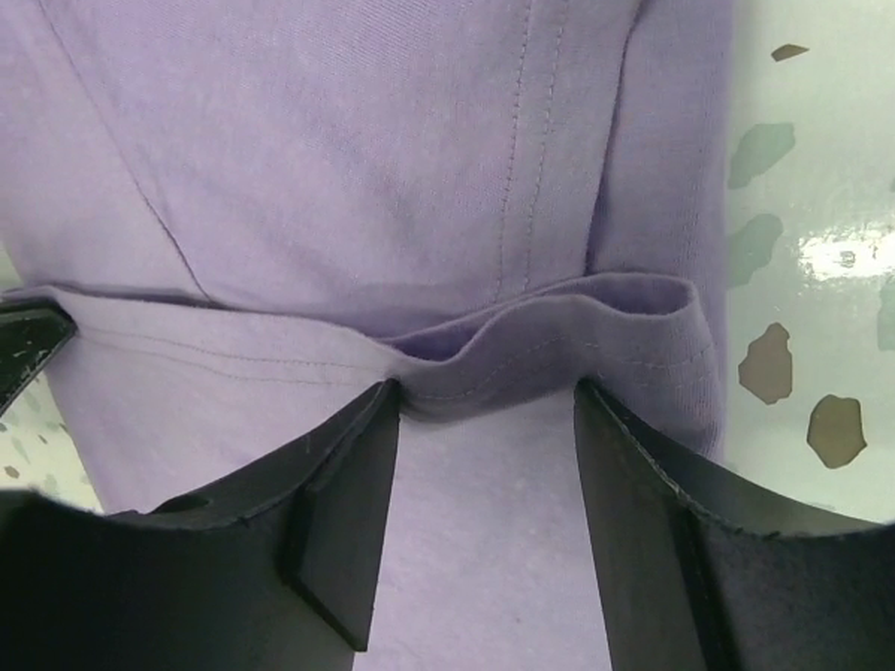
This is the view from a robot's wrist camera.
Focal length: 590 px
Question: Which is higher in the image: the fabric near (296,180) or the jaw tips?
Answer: the fabric near (296,180)

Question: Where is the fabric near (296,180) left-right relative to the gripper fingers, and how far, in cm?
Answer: 4.8 centimeters to the left

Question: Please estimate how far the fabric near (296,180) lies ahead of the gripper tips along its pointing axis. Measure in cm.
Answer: 4.2 centimeters

